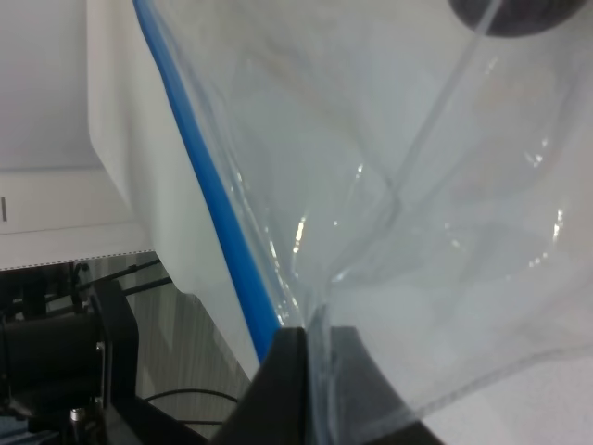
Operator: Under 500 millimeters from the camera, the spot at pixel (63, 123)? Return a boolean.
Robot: False
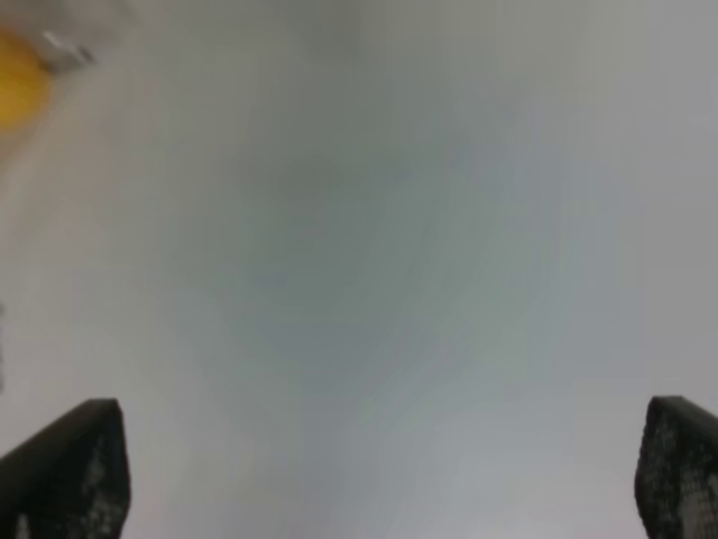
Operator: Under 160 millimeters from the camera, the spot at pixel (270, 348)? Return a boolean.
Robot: False
